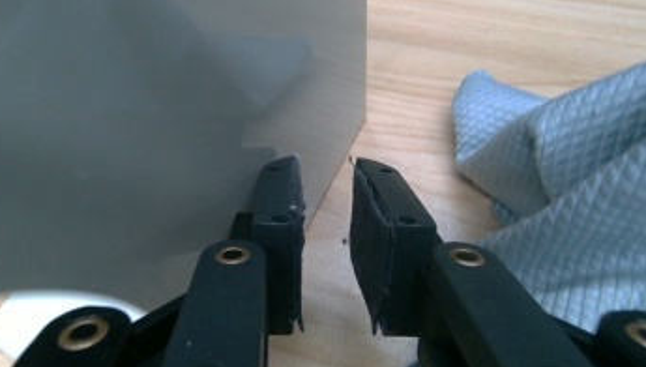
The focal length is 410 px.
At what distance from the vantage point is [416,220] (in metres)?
0.078

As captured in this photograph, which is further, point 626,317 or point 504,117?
point 504,117

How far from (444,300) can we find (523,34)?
0.554 ft

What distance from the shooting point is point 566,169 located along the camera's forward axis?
0.106 m

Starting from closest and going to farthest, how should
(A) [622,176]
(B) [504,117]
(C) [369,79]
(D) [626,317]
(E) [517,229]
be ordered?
(D) [626,317] → (A) [622,176] → (E) [517,229] → (B) [504,117] → (C) [369,79]

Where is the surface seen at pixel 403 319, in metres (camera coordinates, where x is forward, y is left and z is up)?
(0.080, -0.015, -0.026)

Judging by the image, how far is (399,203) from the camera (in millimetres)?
84

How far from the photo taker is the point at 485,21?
198 mm

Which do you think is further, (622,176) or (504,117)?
(504,117)

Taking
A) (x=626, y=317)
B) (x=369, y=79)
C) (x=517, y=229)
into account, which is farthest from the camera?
(x=369, y=79)

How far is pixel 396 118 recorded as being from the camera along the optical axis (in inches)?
6.67

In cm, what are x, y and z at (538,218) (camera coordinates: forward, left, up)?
(10.3, -5.2, -0.8)

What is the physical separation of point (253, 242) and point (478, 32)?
6.71 inches

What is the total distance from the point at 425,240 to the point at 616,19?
181 millimetres

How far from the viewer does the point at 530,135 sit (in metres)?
0.110

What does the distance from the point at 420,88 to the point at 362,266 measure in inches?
4.24

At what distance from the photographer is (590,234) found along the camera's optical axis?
10.1 centimetres

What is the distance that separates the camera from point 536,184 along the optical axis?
4.70 inches

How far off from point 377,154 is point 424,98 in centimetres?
3.6

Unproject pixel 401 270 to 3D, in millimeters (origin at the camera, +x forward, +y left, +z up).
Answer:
(77, -14, -16)

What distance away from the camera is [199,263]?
0.065m

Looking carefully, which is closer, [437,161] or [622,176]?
[622,176]
